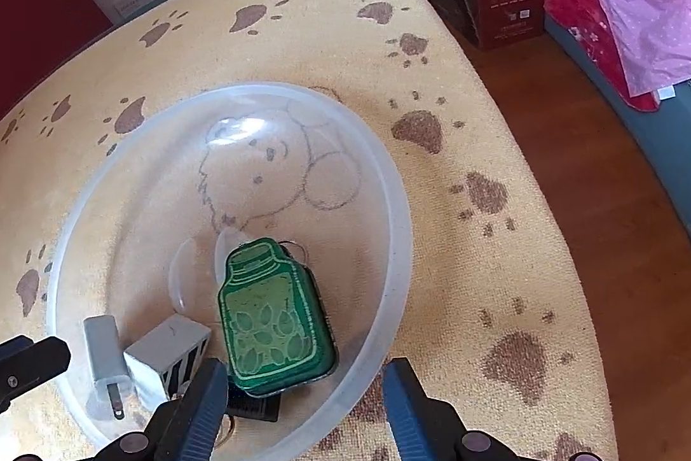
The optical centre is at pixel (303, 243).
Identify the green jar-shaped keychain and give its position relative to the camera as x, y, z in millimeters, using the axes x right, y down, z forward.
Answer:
(-11, 29, 150)
